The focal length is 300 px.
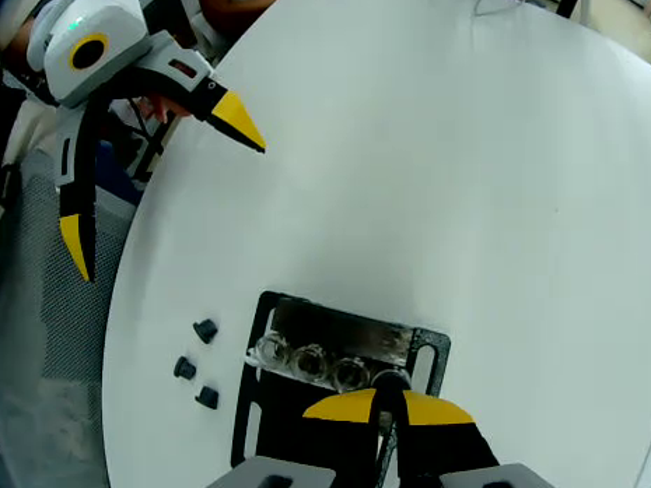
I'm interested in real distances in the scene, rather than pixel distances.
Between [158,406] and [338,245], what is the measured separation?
22.3cm

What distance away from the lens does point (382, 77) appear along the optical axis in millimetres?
258

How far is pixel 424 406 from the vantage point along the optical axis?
85 millimetres

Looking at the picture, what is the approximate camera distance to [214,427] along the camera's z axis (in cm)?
19.8

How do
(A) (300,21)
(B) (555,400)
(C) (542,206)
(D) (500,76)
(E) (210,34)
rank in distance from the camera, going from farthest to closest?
(E) (210,34) → (A) (300,21) → (D) (500,76) → (C) (542,206) → (B) (555,400)

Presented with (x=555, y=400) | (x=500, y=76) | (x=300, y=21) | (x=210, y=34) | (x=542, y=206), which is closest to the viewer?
(x=555, y=400)

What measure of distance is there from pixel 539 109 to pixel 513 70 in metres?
0.061

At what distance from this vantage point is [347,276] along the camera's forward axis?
8.24 inches

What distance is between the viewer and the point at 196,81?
0.168 m

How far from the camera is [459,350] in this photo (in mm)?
178

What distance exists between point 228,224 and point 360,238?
0.112m

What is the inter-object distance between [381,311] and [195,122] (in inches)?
10.92

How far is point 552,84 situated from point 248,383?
41.8cm

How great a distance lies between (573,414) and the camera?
14.0 cm

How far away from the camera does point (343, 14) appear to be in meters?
0.310

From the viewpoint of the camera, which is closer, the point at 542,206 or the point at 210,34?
the point at 542,206

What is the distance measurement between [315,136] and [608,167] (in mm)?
291

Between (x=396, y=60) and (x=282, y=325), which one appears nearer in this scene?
(x=282, y=325)

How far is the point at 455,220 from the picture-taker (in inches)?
8.04

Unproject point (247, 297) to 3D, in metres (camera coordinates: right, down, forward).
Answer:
(-0.061, 0.040, 0.221)

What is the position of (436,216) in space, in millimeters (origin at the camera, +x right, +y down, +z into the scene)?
(81, -21, 208)

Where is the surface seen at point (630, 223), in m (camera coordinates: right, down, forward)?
(0.280, -0.022, 0.165)

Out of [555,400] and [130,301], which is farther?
[130,301]
